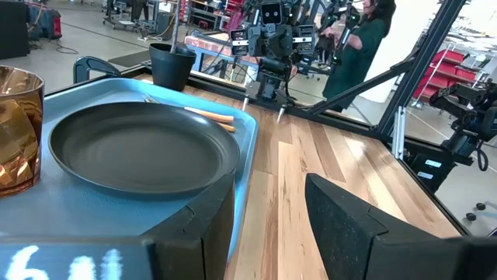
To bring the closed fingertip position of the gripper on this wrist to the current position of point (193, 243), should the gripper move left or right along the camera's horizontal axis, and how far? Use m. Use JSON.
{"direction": "left", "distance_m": 0.022}

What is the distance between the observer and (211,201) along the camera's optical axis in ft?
0.254

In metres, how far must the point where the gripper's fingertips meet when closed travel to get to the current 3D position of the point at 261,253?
0.200

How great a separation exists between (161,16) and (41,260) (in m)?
6.037

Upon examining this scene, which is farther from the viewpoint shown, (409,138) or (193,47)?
(193,47)

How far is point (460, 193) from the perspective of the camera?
2855 millimetres

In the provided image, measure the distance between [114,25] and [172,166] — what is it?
6.243 meters

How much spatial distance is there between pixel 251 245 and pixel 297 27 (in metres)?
0.441

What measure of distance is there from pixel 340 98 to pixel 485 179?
4.051 meters

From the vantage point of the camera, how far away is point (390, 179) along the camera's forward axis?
1.748 feet

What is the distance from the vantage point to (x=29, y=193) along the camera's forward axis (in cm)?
26.5

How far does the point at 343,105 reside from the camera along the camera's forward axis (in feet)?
2.496

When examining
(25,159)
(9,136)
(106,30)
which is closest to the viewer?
(9,136)

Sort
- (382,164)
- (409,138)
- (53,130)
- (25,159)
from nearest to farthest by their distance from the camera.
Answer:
(25,159)
(53,130)
(382,164)
(409,138)

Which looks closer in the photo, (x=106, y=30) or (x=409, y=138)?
(x=409, y=138)

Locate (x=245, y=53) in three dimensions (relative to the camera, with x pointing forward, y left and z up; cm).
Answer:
(56.7, 1.0, 20.0)

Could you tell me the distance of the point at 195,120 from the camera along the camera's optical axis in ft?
1.524

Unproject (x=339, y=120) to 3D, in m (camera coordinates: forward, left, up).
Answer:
(0.773, -0.275, 0.067)

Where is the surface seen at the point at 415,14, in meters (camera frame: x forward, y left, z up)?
(3.160, -2.105, 1.621)

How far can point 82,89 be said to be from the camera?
480 mm

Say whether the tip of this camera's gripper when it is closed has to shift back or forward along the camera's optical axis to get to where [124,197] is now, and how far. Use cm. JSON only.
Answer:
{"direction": "forward", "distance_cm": 17.9}

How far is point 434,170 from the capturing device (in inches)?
30.27

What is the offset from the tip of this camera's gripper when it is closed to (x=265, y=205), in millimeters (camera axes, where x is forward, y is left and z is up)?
(244, -11, -69)

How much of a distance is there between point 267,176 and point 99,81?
41.3cm

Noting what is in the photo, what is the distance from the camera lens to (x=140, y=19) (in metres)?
5.265

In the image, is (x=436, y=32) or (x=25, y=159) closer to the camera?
(x=25, y=159)

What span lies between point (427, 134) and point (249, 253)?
4298 mm
